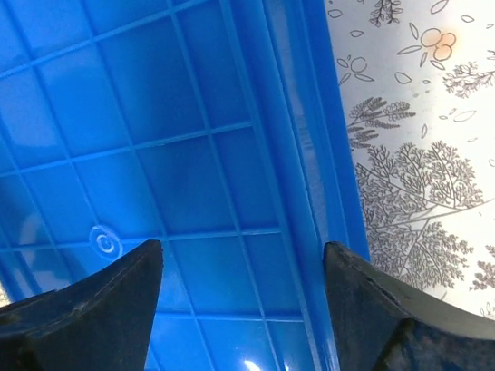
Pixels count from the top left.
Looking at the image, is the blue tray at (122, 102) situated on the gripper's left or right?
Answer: Left
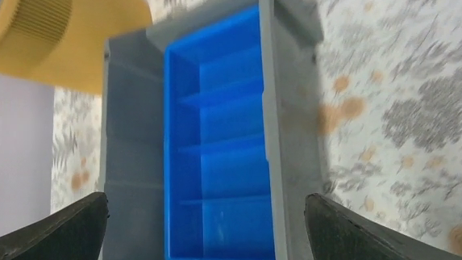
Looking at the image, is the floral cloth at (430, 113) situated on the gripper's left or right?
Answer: Right
